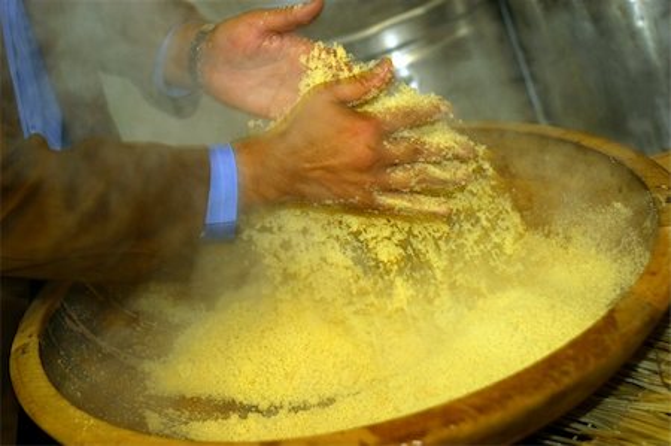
In camera coordinates, the blue shirt cuff seen at 221,194 has a depth of 0.928 meters.
In camera coordinates, the silver bracelet seen at 199,52 has a depth of 1.153 meters.
Measured point to point, the blue shirt cuff seen at 221,194 and the silver bracelet seen at 199,52 are 0.276 meters apart.
The estimated depth of the spot at 38,185 from the camera is 0.877 meters.
In camera coordinates, the spot at 140,239 has a depth of 0.926 meters.
Looking through the camera, the spot at 440,360 is about 0.884 meters away.
Along the camera's viewing axis, the spot at 398,209 is 0.913 meters out.
